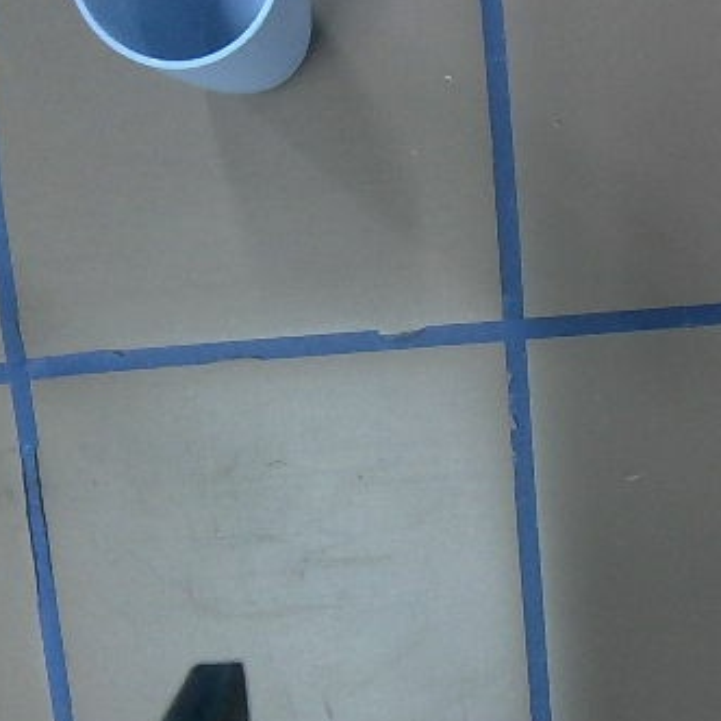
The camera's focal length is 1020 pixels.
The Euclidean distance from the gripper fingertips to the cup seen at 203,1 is 0.40 metres.
